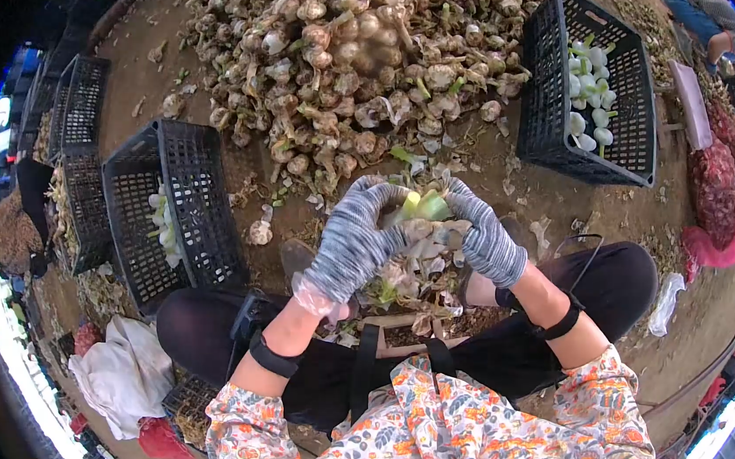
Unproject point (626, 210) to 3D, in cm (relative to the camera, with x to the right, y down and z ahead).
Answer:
(80.5, -6.5, 54.7)

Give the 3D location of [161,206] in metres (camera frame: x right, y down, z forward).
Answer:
(-0.618, -0.070, 0.628)

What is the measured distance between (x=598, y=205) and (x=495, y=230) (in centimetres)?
63.8

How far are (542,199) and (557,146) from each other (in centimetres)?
19.5

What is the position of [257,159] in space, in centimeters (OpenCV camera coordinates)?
(-29.7, -18.6, 66.4)

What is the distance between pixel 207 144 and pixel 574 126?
943mm

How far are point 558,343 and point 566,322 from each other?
1.57 inches

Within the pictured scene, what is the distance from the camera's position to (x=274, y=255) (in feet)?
2.256

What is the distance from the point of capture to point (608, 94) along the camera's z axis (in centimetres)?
42.6

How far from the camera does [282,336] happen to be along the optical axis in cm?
25.1

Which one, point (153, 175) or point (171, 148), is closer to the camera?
point (171, 148)

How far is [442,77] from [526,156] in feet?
0.955

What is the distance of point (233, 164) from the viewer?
25.92 inches

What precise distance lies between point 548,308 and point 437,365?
213mm

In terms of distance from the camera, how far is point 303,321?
0.250 metres

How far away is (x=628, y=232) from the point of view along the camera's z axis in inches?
21.91

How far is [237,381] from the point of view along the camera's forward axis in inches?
10.06

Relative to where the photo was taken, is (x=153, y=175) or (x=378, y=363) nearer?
(x=378, y=363)

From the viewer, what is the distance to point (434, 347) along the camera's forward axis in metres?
0.421

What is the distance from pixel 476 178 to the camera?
606mm
